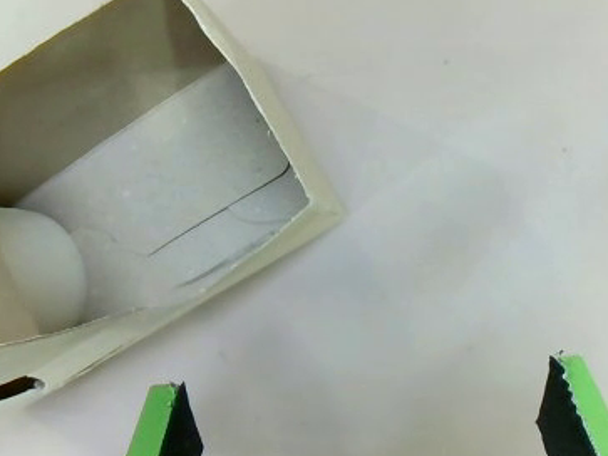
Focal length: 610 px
Find the worktop. Give the pixel, then the depth in cm.
Answer: x=551, y=76, 23.2 centimeters
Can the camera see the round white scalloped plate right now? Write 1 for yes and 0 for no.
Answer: 0
